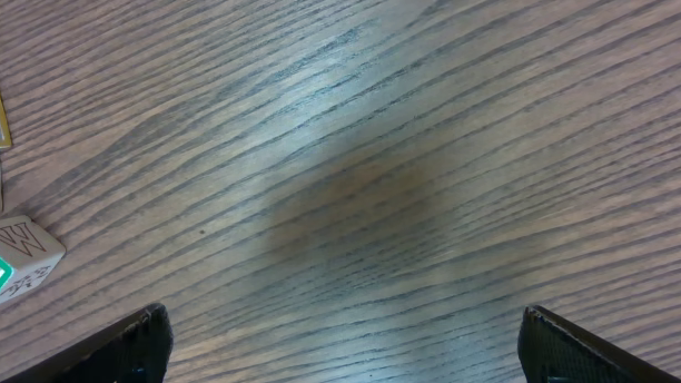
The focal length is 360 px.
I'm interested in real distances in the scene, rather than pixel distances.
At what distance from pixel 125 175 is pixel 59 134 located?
0.040m

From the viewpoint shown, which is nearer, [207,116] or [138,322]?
[138,322]

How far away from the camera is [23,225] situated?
18.9 cm

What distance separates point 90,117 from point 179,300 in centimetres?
10.7

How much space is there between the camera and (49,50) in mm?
182

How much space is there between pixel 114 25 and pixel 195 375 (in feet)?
0.627

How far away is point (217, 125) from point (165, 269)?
8.4cm

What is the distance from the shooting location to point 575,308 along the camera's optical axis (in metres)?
0.185

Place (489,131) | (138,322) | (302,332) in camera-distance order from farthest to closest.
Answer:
(302,332)
(489,131)
(138,322)

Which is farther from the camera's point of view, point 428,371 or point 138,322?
point 428,371

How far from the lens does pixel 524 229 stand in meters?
0.181

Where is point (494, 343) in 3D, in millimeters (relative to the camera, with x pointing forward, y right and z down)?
(191, 82, 81)

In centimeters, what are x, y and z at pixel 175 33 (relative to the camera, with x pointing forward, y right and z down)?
(17.7, -8.1, -7.8)

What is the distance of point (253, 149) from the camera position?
183 millimetres

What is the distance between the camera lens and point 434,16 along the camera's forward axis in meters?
0.169

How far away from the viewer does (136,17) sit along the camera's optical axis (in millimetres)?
177

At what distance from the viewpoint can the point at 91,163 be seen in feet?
0.620

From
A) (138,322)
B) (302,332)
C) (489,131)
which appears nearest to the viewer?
(138,322)

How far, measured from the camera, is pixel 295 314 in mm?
195

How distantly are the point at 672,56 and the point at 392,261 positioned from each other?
163 millimetres

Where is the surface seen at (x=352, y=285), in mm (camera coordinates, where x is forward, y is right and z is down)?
(190, 6, 50)

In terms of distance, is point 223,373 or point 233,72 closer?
point 233,72

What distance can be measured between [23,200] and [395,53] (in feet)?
0.692
